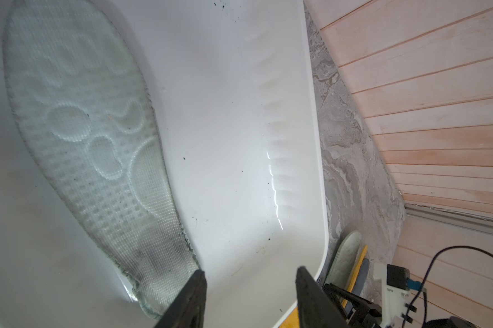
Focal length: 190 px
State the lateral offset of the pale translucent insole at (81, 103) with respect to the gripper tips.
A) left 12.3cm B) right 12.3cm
A
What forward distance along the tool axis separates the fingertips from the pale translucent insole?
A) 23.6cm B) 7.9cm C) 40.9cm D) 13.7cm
B
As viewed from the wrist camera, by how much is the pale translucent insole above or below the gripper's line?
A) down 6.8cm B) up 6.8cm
B
